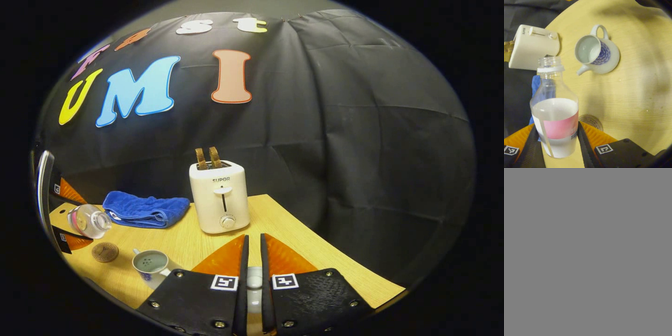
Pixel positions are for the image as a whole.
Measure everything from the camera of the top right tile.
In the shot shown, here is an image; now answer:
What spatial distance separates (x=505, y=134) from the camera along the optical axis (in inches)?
10.27

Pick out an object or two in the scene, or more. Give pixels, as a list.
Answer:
- white teapot [596,52]
- clear uncapped water bottle [554,105]
- coaster [593,121]

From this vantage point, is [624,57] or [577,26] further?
[577,26]

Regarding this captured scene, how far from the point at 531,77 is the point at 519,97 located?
130 millimetres

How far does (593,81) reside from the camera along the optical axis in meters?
0.26

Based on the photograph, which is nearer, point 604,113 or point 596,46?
point 596,46

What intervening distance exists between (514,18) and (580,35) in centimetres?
38.7

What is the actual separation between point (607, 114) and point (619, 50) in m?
0.18

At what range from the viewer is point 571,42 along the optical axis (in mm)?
320

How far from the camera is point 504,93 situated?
292 mm

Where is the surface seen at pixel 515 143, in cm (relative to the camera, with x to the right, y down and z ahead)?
(-6.6, 7.2, 5.5)

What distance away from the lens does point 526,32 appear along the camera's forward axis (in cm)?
21.1

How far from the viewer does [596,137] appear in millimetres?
94

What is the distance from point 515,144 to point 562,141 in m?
0.06

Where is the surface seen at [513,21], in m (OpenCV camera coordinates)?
(-0.331, -0.381, 0.262)

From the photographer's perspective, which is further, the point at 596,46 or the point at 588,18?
the point at 588,18

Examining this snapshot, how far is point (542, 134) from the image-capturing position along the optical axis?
0.09 m

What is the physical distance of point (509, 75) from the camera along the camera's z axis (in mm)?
315
